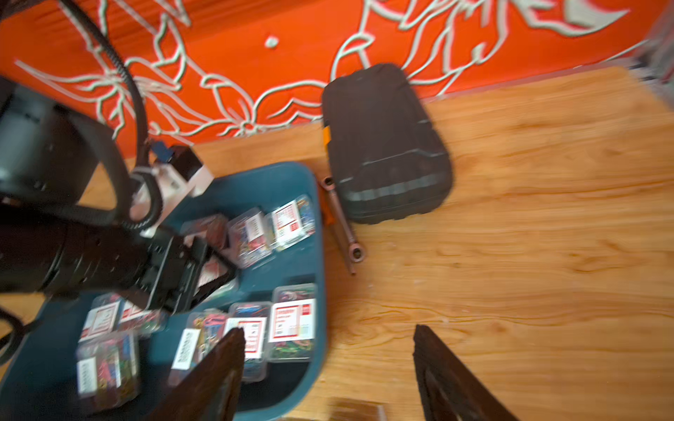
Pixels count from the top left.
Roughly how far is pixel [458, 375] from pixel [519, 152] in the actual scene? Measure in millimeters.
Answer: 348 mm.
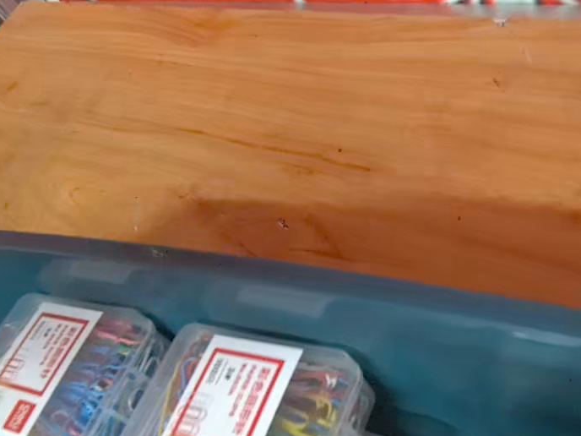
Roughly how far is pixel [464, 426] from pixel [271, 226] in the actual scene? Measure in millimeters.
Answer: 152 mm.
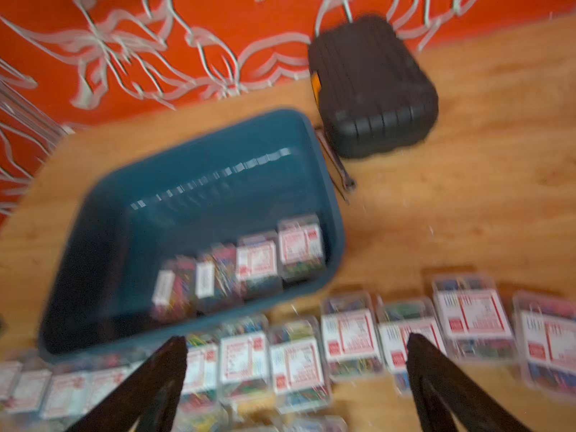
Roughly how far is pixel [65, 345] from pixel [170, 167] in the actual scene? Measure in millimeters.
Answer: 246 mm.
